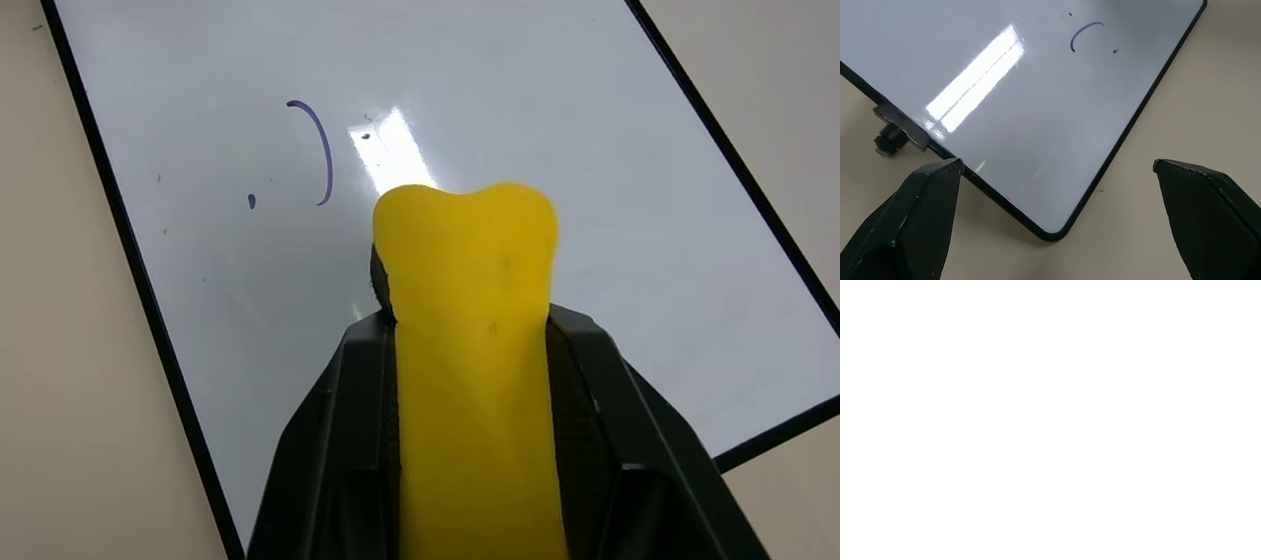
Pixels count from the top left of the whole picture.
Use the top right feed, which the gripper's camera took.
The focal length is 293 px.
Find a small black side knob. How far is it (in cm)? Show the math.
Position in the image: (889, 140)
Opposite edges: (880, 132), (898, 150)
Apparent span = sqrt((898 - 880)^2 + (150 - 132)^2) = 25 px
Actual span: about 1.1 cm
Depth = focal length * actual span / apparent span = 293 * 1.1 / 25 = 12.9 cm
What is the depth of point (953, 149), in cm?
15.7
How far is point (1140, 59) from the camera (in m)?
0.231
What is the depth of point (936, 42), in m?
0.163
